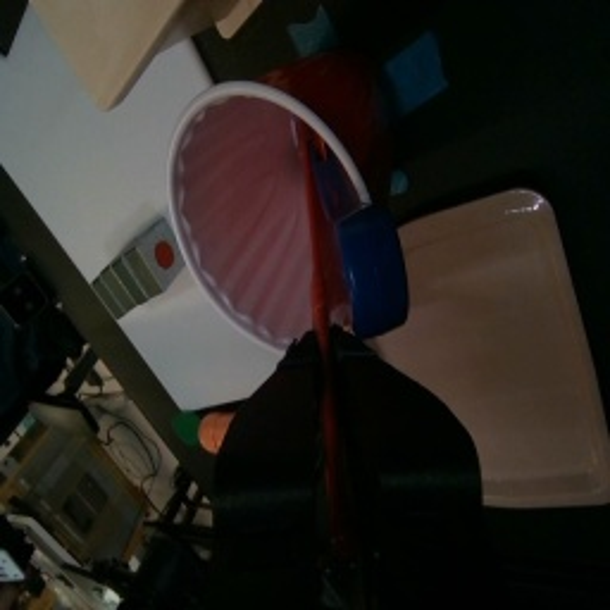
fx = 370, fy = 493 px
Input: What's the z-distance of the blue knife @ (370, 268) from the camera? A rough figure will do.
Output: About 10 cm.
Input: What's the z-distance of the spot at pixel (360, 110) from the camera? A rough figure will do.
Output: About 17 cm.
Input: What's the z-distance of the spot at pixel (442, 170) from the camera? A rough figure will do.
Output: About 23 cm.
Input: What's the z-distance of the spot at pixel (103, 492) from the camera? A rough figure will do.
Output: About 203 cm.
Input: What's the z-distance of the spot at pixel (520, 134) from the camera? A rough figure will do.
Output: About 21 cm.
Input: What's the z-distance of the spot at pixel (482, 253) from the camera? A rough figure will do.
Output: About 25 cm.
